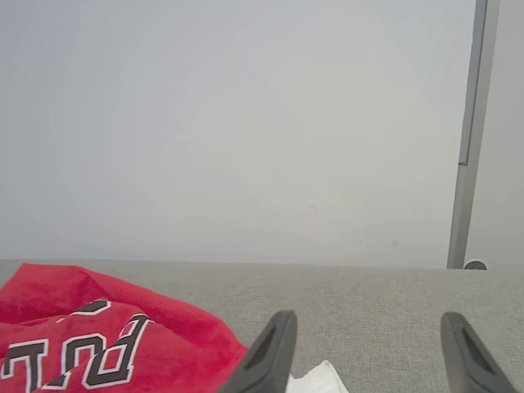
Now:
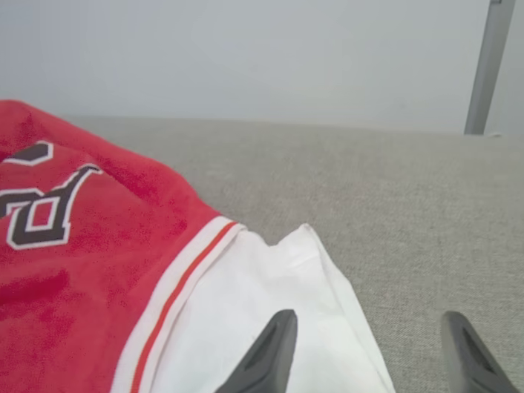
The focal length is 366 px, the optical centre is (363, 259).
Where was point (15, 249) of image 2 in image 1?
[88, 389]
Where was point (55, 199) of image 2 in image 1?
[122, 347]
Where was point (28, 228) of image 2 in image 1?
[100, 371]
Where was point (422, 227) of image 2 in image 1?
[419, 356]
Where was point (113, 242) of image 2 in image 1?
[167, 380]
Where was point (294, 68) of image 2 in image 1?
[302, 218]
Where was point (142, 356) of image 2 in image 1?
out of view
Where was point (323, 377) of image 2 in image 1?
out of view
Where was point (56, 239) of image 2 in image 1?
[121, 379]
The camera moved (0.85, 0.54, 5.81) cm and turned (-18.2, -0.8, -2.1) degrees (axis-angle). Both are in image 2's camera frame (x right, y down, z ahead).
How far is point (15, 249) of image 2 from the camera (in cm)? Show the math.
Match in image 1: (88, 389)
Lens distortion: too large to triangulate
Depth by eye ≈ 17.8 cm
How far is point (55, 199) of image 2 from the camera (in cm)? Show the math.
Match in image 1: (122, 347)
Lens distortion: too large to triangulate
Depth by eye ≈ 19.1 cm
